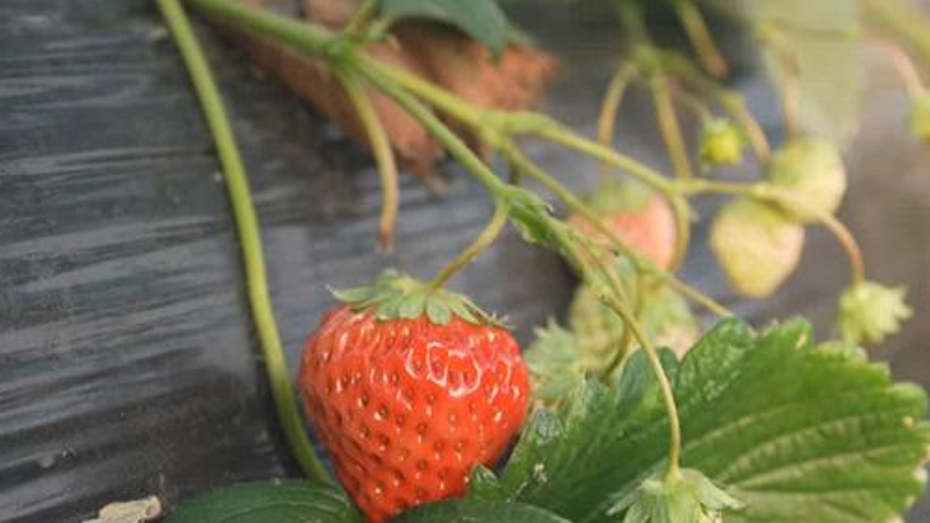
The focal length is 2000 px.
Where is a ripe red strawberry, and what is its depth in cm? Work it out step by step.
Location: (410, 393)
Endpoints: (404, 276), (413, 505)
Apparent size = sqrt((413 - 404)**2 + (505 - 276)**2) = 229 px
Actual size ~ 3.5 cm
Depth = focal length * actual size / apparent size = 2000 * 3.5 / 229 = 30.6 cm
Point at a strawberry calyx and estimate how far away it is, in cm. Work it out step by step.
Location: (413, 302)
Endpoints: (332, 291), (503, 324)
Apparent size = sqrt((503 - 332)**2 + (324 - 291)**2) = 174 px
Actual size ~ 2.7 cm
Depth = focal length * actual size / apparent size = 2000 * 2.7 / 174 = 31.0 cm
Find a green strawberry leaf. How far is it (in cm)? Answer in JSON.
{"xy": [785, 484], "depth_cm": 33.1}
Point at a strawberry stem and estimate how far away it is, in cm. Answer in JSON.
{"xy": [225, 151], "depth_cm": 34.3}
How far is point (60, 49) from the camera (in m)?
0.342
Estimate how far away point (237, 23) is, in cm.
36.6
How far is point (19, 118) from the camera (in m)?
0.327
